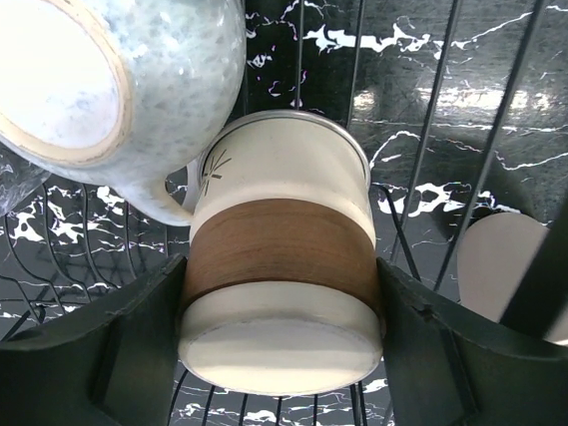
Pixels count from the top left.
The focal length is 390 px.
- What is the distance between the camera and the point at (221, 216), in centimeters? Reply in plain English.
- The distance between the lens and the point at (221, 216) is 12.6 centimeters.
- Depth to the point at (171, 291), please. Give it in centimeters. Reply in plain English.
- The distance between the lens and the point at (171, 291) is 11.9 centimeters.
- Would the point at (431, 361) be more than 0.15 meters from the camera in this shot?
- no
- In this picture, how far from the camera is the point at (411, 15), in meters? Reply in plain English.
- The camera sees the point at (411, 15) at a depth of 0.186 meters.
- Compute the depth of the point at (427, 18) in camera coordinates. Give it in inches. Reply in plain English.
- In camera coordinates, the point at (427, 18) has a depth of 7.3 inches.
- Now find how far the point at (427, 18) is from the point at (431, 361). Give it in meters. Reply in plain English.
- Going straight from the point at (431, 361) to the point at (427, 18) covers 0.168 meters.
